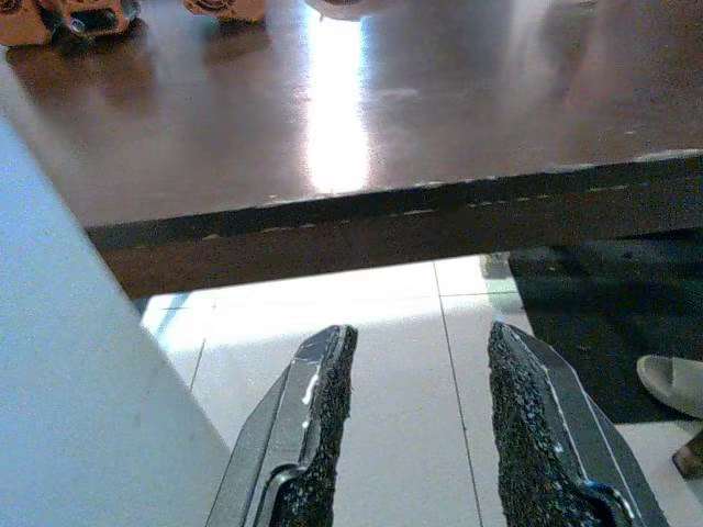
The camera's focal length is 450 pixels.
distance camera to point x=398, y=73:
30.7 centimeters.
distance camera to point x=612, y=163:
22.5 centimeters.
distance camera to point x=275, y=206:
22.1 centimeters.
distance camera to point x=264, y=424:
7.6 centimeters.
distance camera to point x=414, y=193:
22.6 centimeters.
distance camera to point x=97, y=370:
19.1 centimeters.
